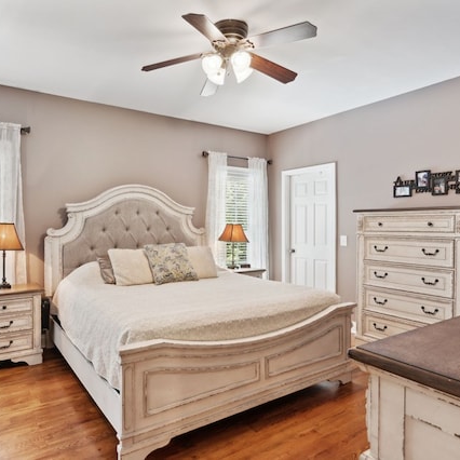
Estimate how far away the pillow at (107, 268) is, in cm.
337.1
